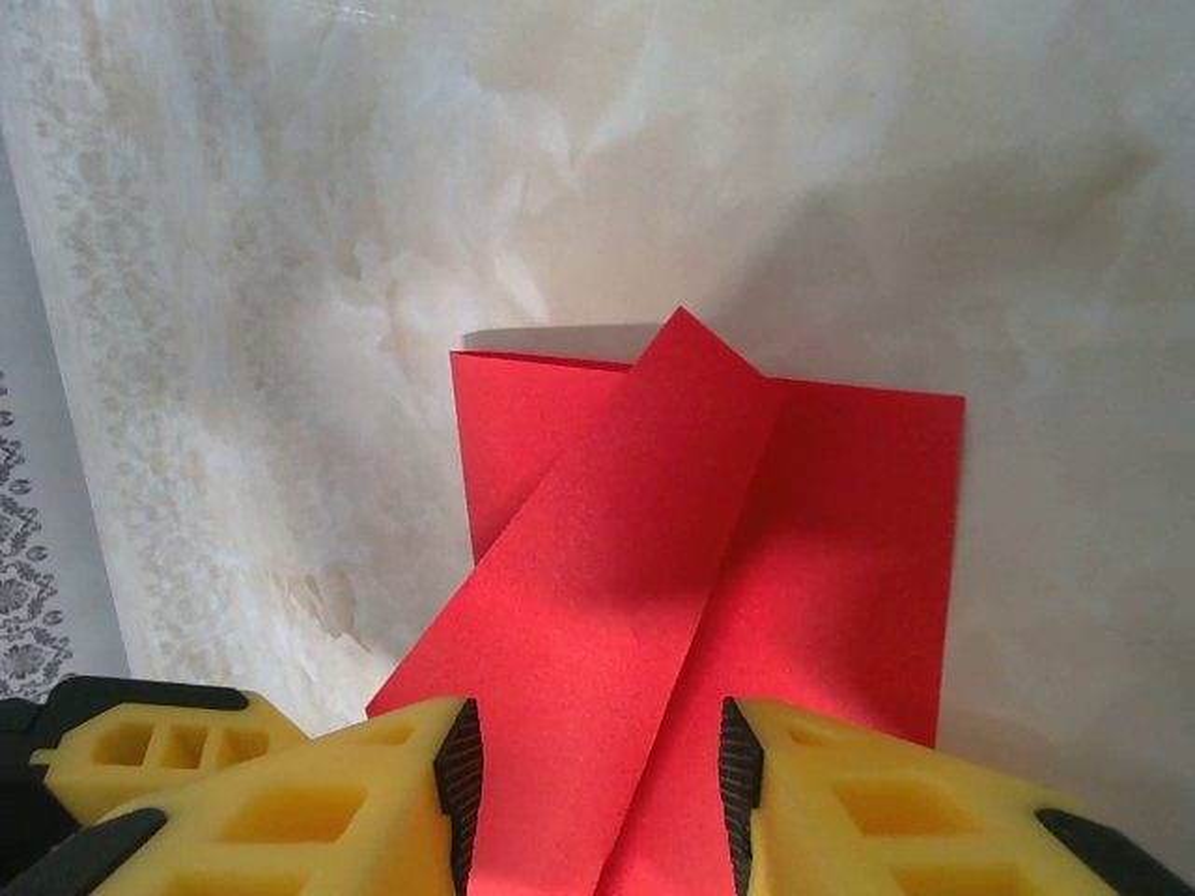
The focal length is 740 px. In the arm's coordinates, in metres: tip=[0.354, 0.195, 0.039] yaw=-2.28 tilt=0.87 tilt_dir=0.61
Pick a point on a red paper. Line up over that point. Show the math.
Red paper: at (824, 616)
Going straight down, the gripper lands at: (733, 660)
Gap right in the picture ≈ 0.014 m
Gap up in the picture ≈ 0.013 m
Picture right, in the arm's axes = (cos(yaw), sin(yaw)) = (cos(-2.28), sin(-2.28)) = (-0.651, -0.759)
Picture up, in the arm's axes = (-sin(yaw), cos(yaw)) = (0.759, -0.651)
Move = gap right × picture right + gap up × picture up = 0.014 × (-0.651, -0.759) + 0.013 × (0.759, -0.651) = (0.001, -0.019) m
Goal = tip + move = (0.354, 0.195) + (0.001, -0.019) = (0.355, 0.176) m
Length of the move = √(0.001² + (-0.019)²) = 0.019 m
Lined up before the move (within 0.02 m)? 0.019 < 0.02, so yes
